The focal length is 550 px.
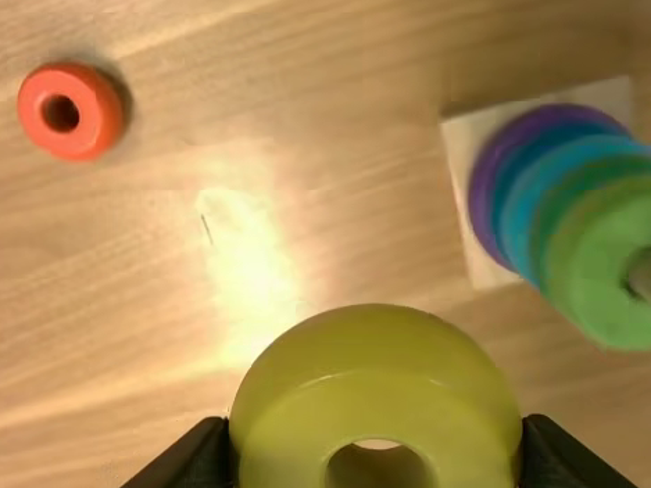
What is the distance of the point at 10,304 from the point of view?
0.303 meters

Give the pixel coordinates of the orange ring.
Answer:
(36,103)

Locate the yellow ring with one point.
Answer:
(376,397)

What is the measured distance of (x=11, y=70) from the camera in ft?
0.859

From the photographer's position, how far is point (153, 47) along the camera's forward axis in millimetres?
253

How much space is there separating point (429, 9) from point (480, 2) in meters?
0.023

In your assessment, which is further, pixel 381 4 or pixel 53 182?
pixel 53 182

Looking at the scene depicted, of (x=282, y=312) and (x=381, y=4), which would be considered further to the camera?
(x=282, y=312)

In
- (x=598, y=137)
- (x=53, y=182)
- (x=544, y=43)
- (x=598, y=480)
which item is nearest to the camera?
(x=598, y=480)

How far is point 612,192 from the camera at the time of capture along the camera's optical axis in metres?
0.149

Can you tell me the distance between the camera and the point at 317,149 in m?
0.263

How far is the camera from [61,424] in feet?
1.072

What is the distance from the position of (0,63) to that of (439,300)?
239 mm

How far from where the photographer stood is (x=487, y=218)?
0.719 feet

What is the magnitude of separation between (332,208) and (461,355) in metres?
0.194

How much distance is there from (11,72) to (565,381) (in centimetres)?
32.2

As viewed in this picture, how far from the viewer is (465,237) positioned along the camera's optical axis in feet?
0.829

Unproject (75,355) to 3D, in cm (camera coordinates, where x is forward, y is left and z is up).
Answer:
(31.1, 13.8, -6.2)

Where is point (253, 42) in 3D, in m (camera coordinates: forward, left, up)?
(0.249, 0.032, 0.091)
